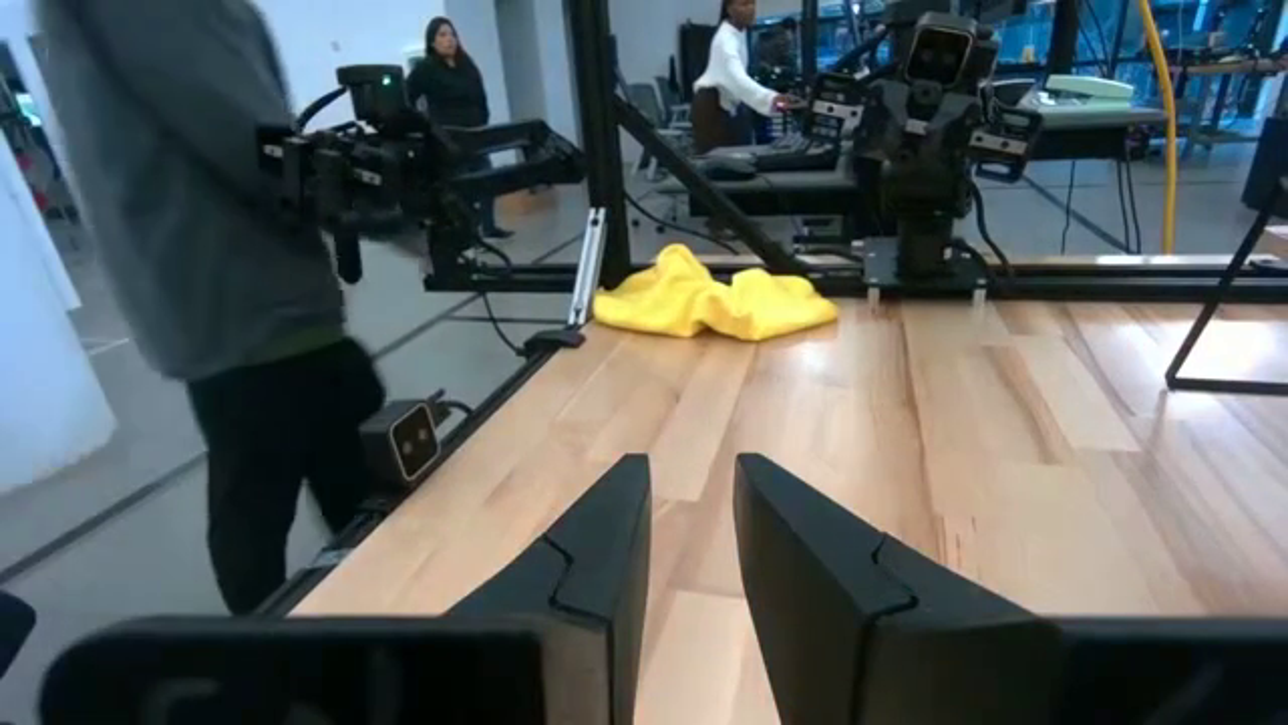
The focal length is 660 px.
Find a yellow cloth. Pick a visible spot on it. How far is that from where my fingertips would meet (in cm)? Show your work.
Where the fingertips would meet: pixel (703, 478), depth: about 10.9 cm
Yellow cloth: pixel (669, 301), depth: about 68.9 cm
Forward = object depth - fingertip depth = 68.9 - 10.9 = 58.0 cm
Right of the fingertips: about 2.0 cm
Down from the fingertips: about -8.8 cm
Distance = sqrt(forward^2 + right^2 + down^2) = sqrt(58.0^2 + 2.0^2 + (-8.8)^2) = 58.7 cm
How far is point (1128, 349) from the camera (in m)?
0.56
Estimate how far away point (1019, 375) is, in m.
0.54
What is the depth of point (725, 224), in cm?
75.7
